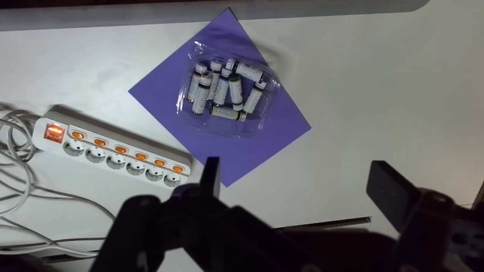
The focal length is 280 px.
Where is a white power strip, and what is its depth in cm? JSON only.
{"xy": [71, 135], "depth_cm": 55.4}
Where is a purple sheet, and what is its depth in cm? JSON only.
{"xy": [242, 152], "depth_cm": 66.8}
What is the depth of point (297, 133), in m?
0.664
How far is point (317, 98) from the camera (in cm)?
62.8
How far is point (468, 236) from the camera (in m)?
0.112
